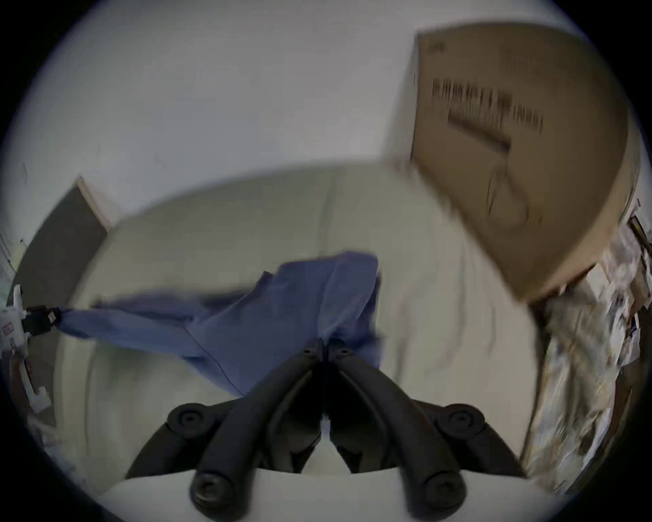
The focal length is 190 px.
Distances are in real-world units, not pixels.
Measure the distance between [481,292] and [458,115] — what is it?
1.279ft

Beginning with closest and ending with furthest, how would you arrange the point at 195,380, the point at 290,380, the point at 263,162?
the point at 290,380
the point at 195,380
the point at 263,162

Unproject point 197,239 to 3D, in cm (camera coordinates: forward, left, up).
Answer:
(34.9, 27.1, 4.6)

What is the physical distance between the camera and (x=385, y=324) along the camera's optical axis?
21.8cm

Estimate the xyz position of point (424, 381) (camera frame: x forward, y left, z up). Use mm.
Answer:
(169, -109, -134)

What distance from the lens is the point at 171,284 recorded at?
0.278 meters

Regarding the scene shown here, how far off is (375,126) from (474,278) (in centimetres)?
53.7

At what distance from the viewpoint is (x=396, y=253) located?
28.7 centimetres

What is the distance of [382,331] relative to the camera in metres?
0.213

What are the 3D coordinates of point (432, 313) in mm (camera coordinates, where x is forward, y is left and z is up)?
(221, -139, -67)

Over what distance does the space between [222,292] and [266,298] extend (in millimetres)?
81

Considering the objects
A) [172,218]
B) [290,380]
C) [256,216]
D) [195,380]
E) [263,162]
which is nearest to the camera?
[290,380]

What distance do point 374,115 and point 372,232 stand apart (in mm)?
445

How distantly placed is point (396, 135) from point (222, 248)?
62.3 centimetres

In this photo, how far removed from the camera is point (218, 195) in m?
0.462

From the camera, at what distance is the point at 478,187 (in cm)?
30.1

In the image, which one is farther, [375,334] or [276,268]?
[276,268]

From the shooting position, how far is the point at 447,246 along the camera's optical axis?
29.0cm

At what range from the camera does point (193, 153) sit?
1.629 feet

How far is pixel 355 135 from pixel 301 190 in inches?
12.15

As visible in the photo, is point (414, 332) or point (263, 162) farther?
point (263, 162)

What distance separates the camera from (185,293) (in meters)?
0.264
